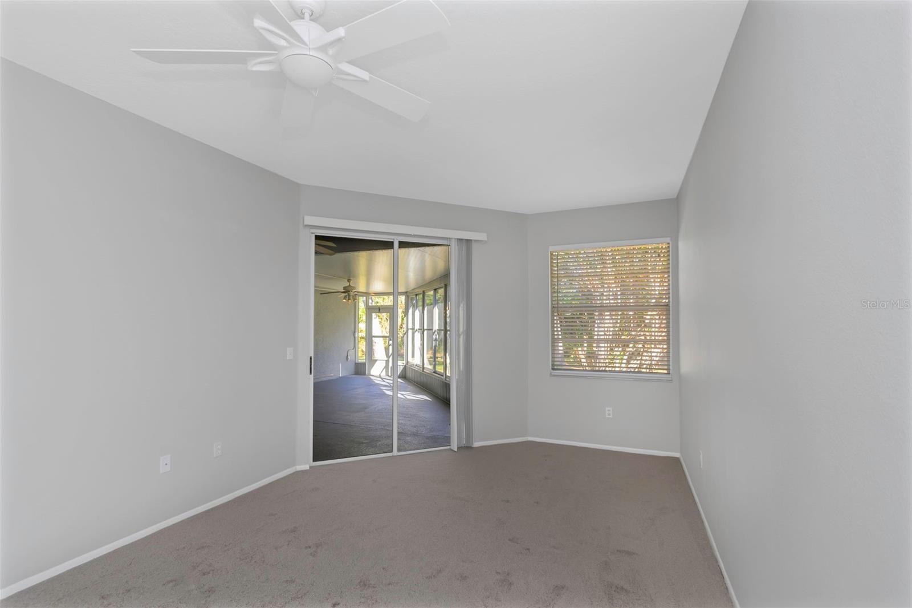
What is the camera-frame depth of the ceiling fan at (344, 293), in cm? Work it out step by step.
Opposite edges: (320, 293), (351, 279)
True span parallel to the image plane ≈ 34.0 cm
Apparent span = √((351 - 320)² + (293 - 279)²) = 34 px
Focal length ≈ 480 px
Depth = focal length × true span / apparent span = 480 × 34.0 / 34 = 480.0 cm
